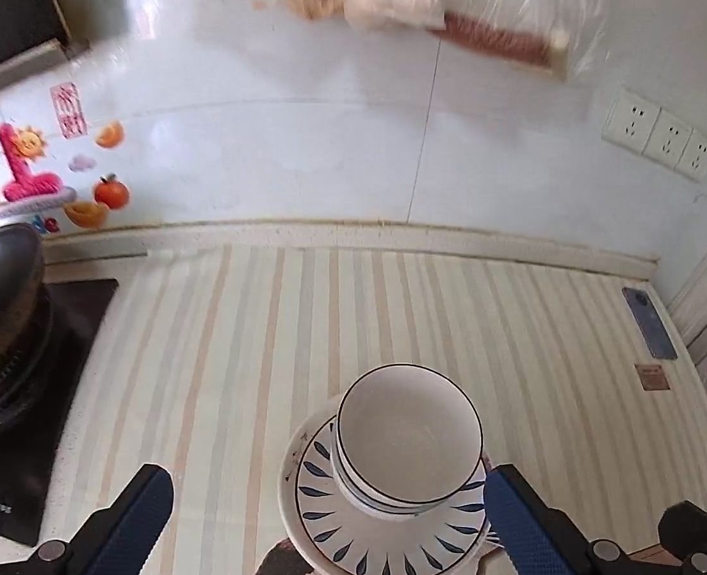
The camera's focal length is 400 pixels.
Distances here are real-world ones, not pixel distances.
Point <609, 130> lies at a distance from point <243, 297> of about 606 mm.
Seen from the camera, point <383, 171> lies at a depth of 562 mm.
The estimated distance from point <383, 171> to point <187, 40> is 328 mm.
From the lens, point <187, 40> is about 386 mm away.
